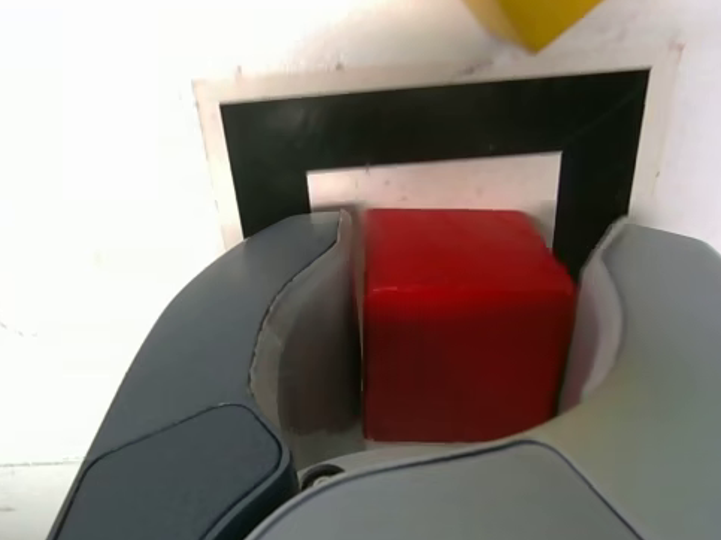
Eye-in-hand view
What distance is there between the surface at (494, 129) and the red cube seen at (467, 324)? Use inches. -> 2.0 in
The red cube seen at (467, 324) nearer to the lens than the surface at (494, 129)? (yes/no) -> yes
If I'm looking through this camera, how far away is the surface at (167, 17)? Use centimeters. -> 12.4 cm
